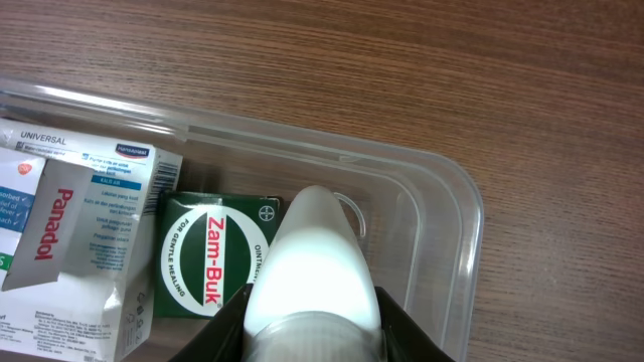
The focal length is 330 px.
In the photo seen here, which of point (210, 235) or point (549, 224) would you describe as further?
point (549, 224)

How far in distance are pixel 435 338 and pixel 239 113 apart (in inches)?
7.09

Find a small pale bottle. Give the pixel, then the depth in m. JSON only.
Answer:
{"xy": [314, 272], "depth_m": 0.071}

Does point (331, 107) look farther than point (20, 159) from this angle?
Yes

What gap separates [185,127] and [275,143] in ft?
0.182

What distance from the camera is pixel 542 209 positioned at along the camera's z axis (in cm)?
19.9

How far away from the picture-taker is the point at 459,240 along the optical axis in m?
0.187

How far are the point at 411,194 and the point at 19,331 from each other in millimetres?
209

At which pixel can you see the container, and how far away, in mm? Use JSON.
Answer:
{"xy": [455, 205], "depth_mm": 187}

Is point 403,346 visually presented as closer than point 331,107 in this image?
Yes

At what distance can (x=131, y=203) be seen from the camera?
0.153 m

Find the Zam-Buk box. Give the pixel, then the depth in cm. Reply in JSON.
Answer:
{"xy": [206, 266], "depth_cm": 16.2}

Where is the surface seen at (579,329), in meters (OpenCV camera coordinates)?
(0.157, 0.090, 0.195)

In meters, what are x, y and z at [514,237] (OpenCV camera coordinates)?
(0.120, 0.035, 0.198)

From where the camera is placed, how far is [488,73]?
7.99 inches

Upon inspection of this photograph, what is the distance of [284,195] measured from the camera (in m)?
0.197

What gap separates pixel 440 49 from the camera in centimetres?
20.3

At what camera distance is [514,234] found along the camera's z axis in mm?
198

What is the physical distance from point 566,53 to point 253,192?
215 millimetres

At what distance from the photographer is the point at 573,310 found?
0.196 meters
